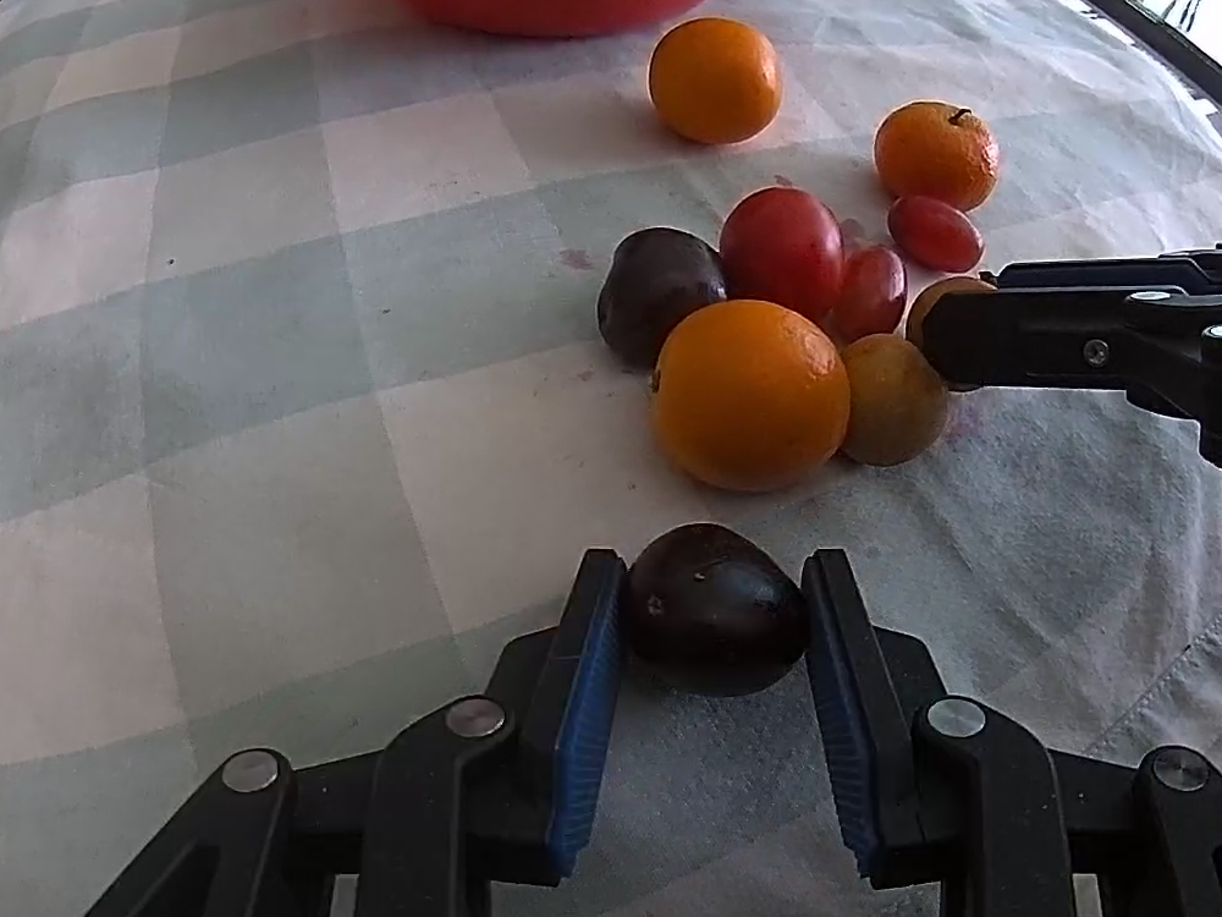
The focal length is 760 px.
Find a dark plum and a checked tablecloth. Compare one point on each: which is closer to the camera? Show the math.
Dark plum: pixel (715, 609), depth ≈ 10.6 cm
Checked tablecloth: pixel (187, 334), depth ≈ 14.3 cm
Depths: 10.6 < 14.3
Answer: dark plum
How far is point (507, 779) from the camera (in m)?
0.072
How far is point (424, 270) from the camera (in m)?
0.169
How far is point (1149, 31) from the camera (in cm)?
183.6
